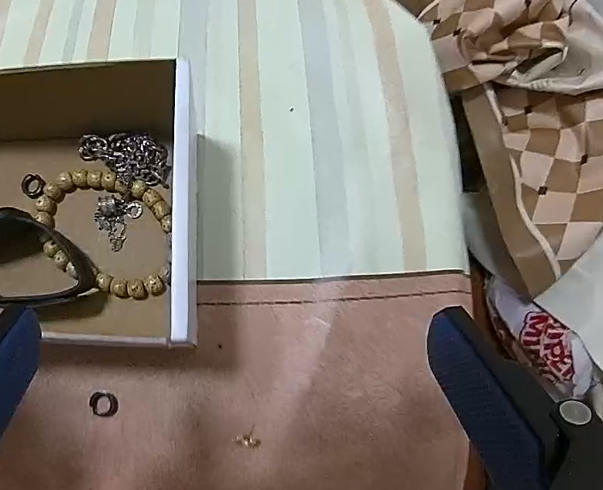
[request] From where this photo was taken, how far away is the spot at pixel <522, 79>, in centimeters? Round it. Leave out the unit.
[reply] 58
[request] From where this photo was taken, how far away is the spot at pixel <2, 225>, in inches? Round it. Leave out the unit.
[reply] 8
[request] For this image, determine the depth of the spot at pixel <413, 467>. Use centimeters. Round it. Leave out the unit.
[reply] 23
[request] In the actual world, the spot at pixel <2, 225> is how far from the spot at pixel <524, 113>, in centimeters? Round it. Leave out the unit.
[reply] 65
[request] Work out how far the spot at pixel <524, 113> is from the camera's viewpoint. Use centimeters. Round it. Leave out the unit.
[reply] 62
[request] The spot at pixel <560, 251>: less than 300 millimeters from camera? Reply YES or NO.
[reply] NO
